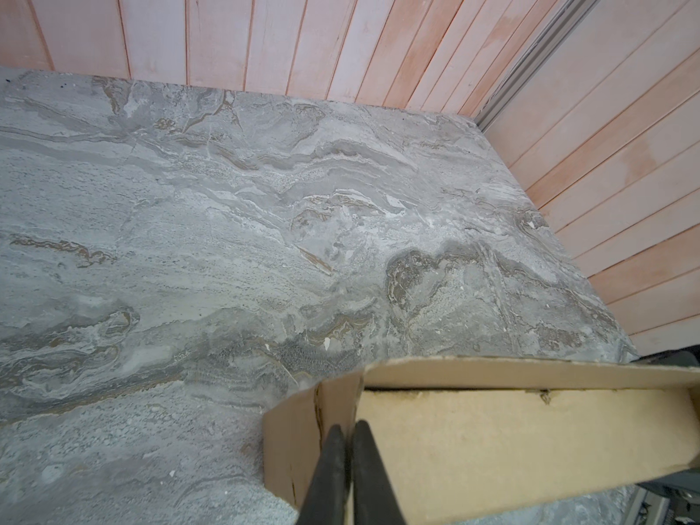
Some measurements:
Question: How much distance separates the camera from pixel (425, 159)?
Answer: Around 22.8 inches.

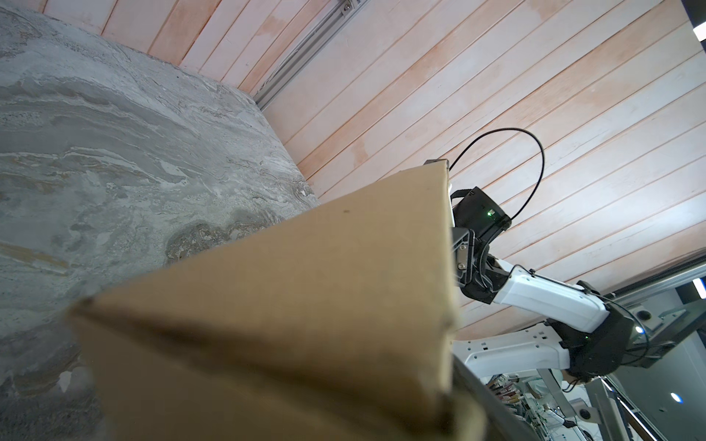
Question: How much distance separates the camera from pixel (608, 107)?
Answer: Around 24.5 inches.

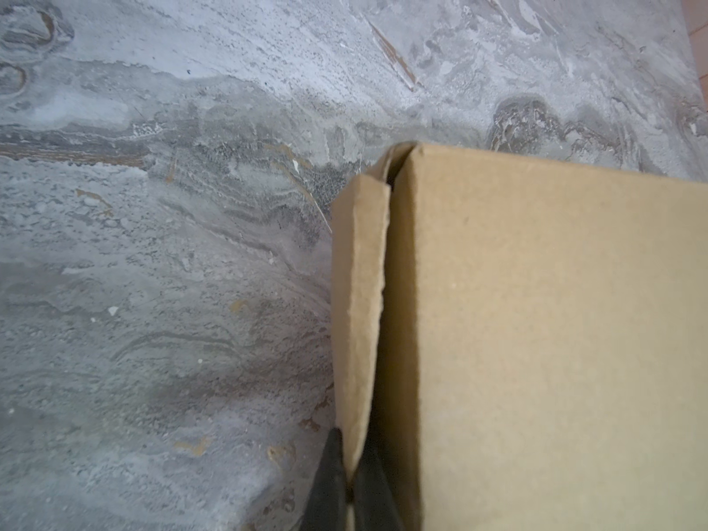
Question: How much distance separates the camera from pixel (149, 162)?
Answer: Around 5.6 inches.

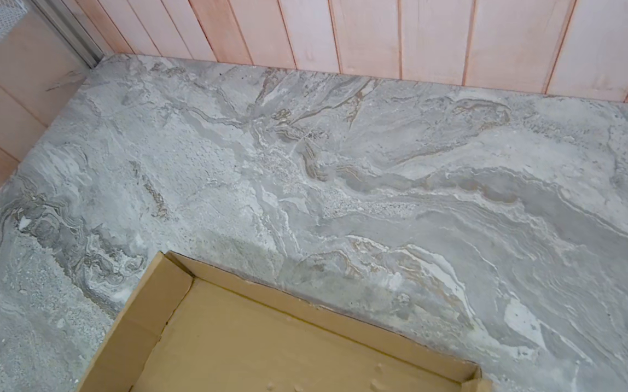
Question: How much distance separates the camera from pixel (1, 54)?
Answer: Around 22.5 inches.

